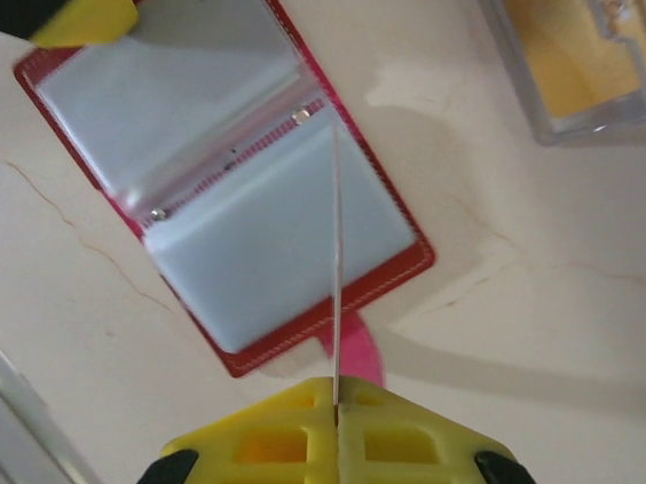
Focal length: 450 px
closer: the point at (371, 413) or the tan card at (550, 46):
The point at (371, 413).
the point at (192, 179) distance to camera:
0.18 meters.
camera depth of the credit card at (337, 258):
0.18 meters.
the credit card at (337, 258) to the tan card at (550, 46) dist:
0.11 meters.
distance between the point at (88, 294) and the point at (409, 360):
0.15 meters.
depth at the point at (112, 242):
0.20 meters.
